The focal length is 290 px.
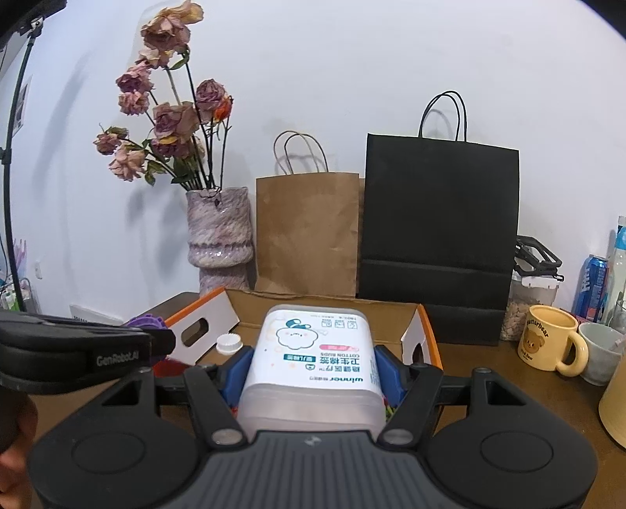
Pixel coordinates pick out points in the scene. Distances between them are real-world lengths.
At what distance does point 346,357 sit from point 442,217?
356 mm

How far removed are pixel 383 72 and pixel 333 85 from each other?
0.102 metres

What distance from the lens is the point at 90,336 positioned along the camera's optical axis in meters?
0.080

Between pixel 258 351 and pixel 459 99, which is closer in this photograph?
pixel 258 351

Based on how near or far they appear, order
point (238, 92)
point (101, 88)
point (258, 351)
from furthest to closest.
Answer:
point (101, 88) > point (238, 92) > point (258, 351)

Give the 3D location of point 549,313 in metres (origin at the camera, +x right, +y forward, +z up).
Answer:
(0.399, 0.372, -0.052)

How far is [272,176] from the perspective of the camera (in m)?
0.524

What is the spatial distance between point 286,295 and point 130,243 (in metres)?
0.575

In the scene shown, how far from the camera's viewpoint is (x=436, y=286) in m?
0.427

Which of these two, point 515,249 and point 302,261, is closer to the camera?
point 515,249

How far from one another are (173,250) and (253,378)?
676 millimetres

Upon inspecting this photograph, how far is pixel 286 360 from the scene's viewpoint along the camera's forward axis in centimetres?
11.8

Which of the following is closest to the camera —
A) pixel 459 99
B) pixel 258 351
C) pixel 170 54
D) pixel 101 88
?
pixel 258 351

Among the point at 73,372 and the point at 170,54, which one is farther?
the point at 170,54

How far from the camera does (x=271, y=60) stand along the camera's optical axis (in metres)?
0.484

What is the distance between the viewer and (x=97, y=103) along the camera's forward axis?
2.049 ft

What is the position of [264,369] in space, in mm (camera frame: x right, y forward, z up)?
(-20, 113, -35)

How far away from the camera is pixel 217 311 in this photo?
446mm

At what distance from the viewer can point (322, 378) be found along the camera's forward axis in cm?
11.0

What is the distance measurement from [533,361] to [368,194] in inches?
14.49

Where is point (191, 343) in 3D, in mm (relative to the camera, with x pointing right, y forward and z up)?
(-174, 380, -85)

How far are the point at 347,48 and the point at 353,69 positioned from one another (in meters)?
0.054

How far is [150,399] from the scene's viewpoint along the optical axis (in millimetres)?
66
